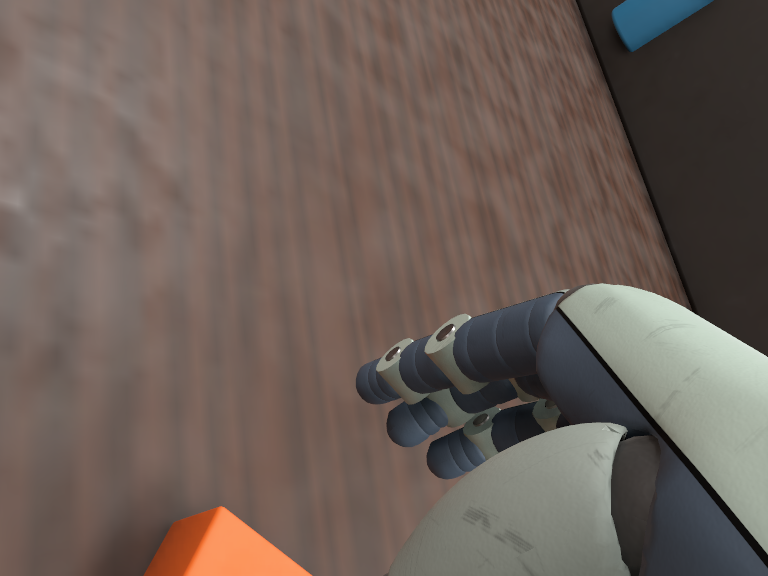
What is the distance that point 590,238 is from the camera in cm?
76.1

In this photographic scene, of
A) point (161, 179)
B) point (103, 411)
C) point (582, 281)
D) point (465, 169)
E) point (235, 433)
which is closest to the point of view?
point (103, 411)

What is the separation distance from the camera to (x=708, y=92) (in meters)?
0.98

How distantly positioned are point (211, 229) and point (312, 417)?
0.364 ft

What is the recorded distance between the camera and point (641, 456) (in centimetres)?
7.7

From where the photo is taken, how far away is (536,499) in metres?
0.08

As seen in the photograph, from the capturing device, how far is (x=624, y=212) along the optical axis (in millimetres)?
896

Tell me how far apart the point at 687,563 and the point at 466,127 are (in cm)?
59.9

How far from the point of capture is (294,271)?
0.38 meters

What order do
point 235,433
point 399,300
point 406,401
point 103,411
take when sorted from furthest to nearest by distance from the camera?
point 399,300
point 235,433
point 103,411
point 406,401

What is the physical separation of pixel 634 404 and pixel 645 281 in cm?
81.7

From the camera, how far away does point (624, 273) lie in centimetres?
79.9

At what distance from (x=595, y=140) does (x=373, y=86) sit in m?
0.50

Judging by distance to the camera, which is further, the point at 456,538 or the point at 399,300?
the point at 399,300

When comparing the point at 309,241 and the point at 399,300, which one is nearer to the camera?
the point at 309,241

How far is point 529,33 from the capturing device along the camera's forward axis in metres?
0.90

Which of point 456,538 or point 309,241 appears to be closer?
point 456,538

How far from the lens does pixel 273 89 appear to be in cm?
43.7

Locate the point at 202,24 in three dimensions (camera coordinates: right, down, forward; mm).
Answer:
(-111, -161, 410)

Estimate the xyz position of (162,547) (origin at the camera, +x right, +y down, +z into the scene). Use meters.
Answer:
(-0.086, 0.101, 0.261)

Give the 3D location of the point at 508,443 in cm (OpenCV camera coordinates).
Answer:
(3.1, 3.9, 17.0)

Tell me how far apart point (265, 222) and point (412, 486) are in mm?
172
